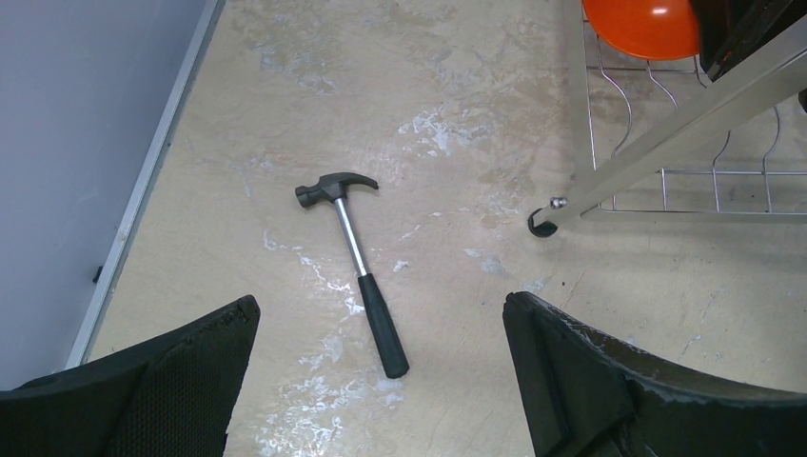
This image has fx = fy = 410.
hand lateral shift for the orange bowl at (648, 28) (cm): right: 18
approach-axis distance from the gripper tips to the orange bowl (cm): 22
